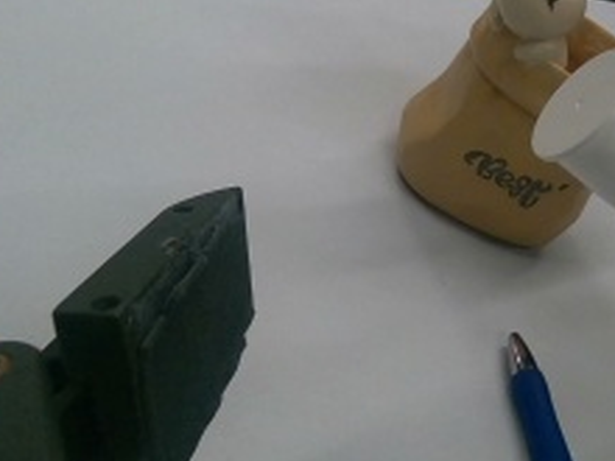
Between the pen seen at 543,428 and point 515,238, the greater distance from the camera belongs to point 515,238.
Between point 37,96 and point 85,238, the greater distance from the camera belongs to point 37,96.
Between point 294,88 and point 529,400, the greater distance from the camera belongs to point 294,88.
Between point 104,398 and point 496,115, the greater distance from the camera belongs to point 496,115.
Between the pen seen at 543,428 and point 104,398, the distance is 14.8 cm.
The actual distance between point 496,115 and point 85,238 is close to 13.7 cm.
